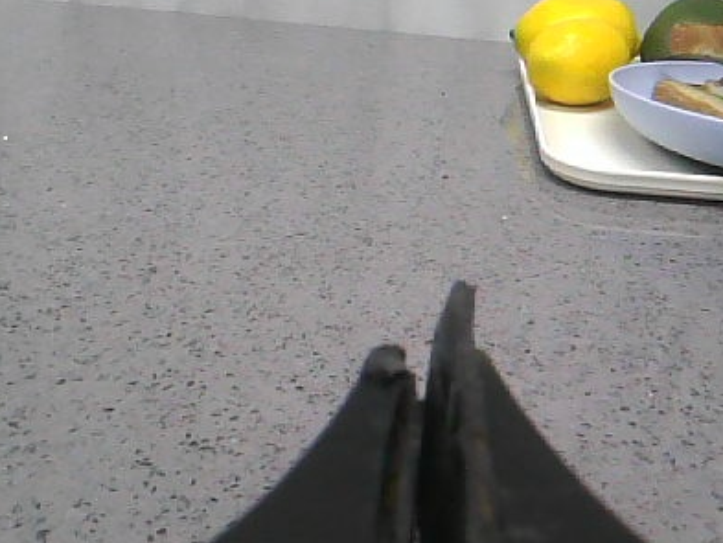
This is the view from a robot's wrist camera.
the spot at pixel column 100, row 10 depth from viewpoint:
76.3cm
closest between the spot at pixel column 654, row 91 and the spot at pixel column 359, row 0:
The spot at pixel column 654, row 91
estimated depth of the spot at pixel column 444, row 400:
11.1cm
